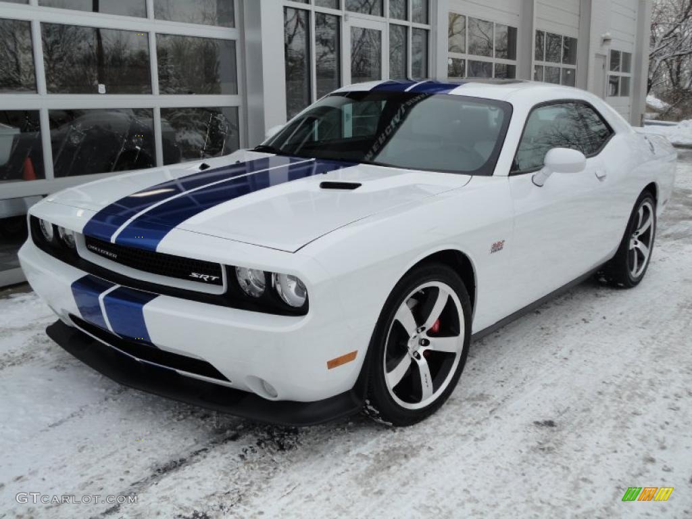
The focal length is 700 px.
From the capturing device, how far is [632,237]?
16.2ft

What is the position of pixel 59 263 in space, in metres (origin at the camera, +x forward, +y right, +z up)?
(3.17, -1.30, -0.02)

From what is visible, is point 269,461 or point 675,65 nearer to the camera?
point 269,461

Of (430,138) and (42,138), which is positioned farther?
(42,138)

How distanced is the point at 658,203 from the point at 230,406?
12.9ft

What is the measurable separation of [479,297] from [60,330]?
6.58 feet

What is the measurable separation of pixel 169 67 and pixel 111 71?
729 mm

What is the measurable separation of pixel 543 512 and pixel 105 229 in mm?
1981

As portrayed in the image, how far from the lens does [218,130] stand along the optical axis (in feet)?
25.7

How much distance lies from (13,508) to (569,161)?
2838 millimetres

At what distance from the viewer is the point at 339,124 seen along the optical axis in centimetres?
416

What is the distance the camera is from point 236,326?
96.3 inches

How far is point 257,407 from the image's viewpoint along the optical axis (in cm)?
261

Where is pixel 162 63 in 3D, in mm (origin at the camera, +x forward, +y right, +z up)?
(7070, -1858, 1988)

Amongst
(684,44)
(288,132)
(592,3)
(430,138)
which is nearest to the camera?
(430,138)

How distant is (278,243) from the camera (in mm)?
2475

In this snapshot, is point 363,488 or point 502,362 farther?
point 502,362

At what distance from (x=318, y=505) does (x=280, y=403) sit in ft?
1.30

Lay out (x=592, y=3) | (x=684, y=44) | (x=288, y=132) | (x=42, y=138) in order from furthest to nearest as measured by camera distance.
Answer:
(x=684, y=44), (x=592, y=3), (x=42, y=138), (x=288, y=132)

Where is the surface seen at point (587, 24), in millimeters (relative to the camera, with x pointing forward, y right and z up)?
(18922, 6546, 6363)

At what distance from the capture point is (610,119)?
4785 mm

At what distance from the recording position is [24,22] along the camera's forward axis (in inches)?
229

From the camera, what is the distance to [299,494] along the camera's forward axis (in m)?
2.50
